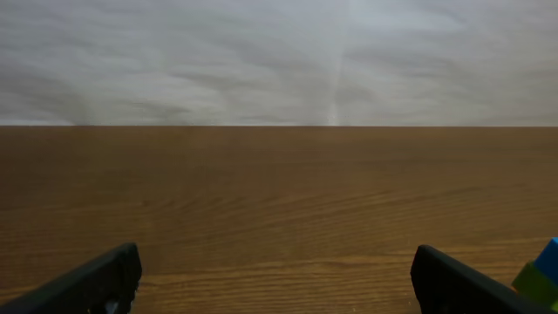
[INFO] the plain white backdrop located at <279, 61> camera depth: 59.5 cm.
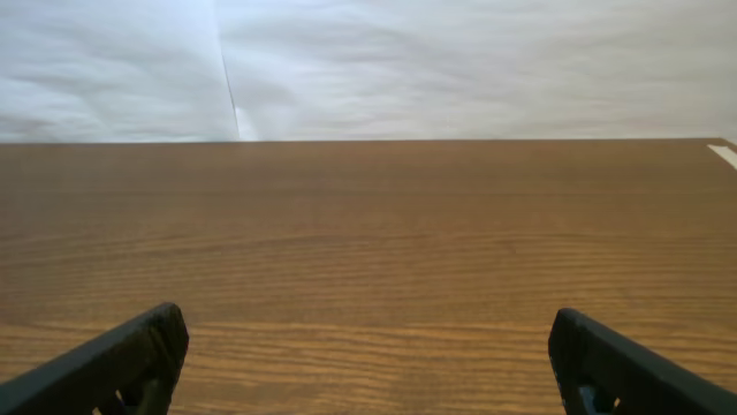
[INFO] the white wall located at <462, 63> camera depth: 56.8 cm.
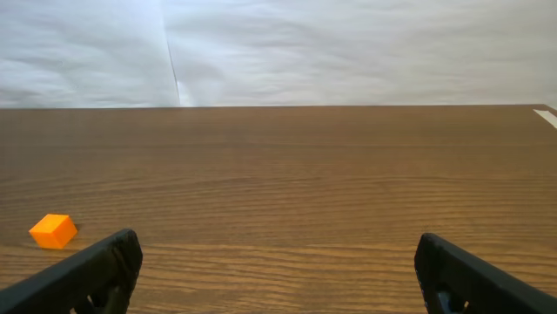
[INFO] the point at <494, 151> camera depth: 46.8 cm.
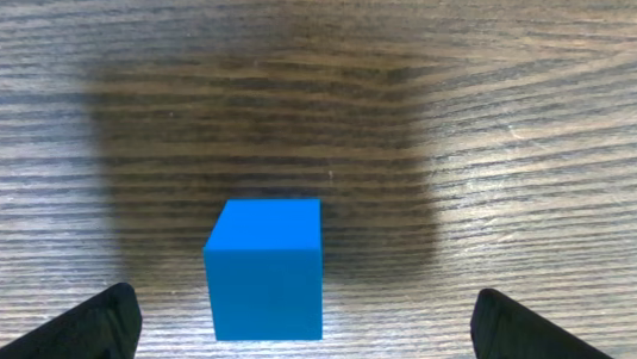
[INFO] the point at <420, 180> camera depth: 10.7 cm.
